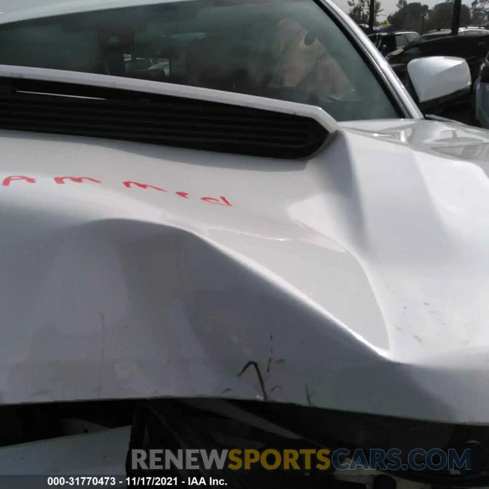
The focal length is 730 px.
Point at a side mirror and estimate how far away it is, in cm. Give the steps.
Pixel: (438, 80)
Opposite edges: (411, 85), (469, 75)
Apparent span = sqrt((469 - 411)^2 + (85 - 75)^2) = 59 px
True span: about 18.3 cm
Distance from the camera = focal length * true span / apparent span = 730 * 18.3 / 59 = 226.4 cm
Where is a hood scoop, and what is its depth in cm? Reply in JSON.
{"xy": [136, 115], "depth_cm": 174.3}
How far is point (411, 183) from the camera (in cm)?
152.2
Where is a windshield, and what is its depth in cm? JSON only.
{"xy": [203, 48], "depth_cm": 215.8}
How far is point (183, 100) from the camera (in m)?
1.770
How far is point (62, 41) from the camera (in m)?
2.193
